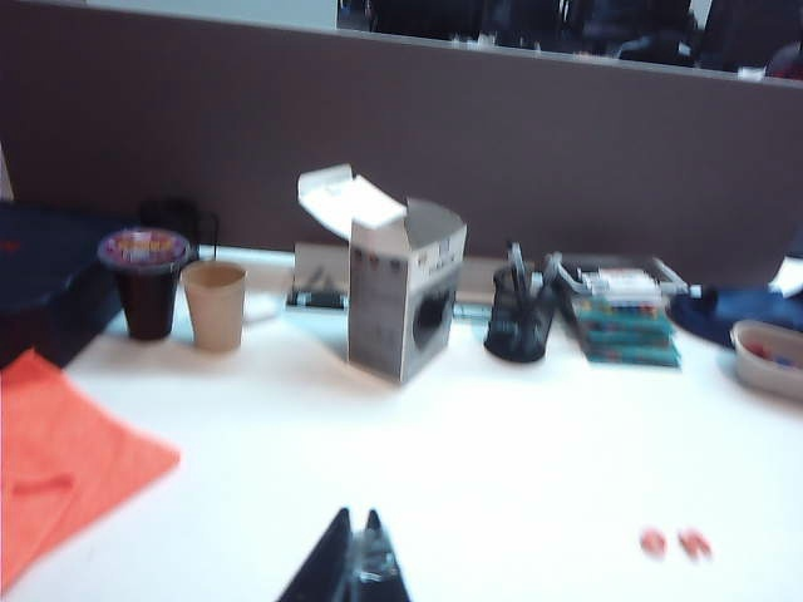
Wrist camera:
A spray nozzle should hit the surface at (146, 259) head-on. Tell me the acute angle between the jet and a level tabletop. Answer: 80 deg.
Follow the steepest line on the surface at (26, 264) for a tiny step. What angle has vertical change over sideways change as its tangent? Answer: 1 deg.
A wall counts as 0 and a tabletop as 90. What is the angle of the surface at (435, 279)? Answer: 1 deg.
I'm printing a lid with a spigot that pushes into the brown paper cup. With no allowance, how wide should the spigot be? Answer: 6 cm.
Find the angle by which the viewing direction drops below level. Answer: 28 deg.
